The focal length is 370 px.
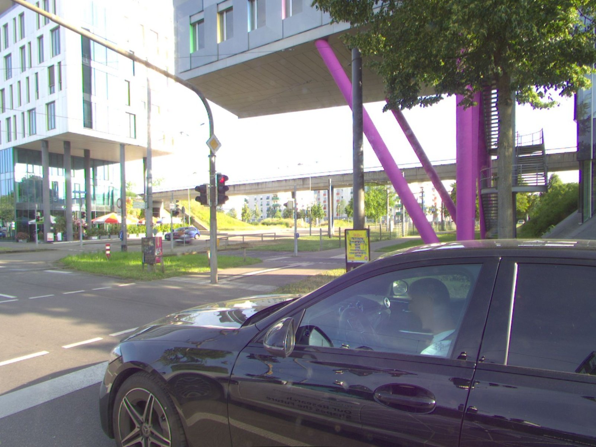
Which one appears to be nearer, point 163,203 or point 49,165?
point 49,165

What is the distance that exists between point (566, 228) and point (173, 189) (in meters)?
52.9

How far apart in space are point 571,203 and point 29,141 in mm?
52551

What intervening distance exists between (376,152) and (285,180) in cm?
2896

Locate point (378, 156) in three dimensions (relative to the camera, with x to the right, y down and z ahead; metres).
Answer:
(4.36, -3.51, 20.02)

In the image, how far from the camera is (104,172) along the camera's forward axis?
5148 centimetres

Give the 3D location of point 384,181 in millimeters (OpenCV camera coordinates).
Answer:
(9610, -4482, 40978)

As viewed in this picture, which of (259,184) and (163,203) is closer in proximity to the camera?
(259,184)

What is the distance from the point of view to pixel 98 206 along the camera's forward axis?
5068cm

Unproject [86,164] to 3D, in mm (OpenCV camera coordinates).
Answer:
(-25654, -6865, 44096)

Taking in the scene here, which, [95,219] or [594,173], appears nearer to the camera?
[594,173]

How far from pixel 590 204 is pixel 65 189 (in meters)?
52.9

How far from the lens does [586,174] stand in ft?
60.2

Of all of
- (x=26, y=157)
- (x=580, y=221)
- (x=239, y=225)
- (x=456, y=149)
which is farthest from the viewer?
(x=239, y=225)

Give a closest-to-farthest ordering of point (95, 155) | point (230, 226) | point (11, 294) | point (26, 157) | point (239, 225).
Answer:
point (11, 294), point (26, 157), point (95, 155), point (230, 226), point (239, 225)

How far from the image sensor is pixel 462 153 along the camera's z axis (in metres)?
17.8

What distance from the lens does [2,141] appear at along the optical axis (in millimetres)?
44726

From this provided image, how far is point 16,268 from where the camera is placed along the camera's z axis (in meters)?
13.6

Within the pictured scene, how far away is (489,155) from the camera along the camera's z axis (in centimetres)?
2639

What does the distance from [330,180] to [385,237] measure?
35.2ft

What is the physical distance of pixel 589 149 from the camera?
56.4 ft

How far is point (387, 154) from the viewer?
1978cm

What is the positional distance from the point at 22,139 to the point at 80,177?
8.40 metres
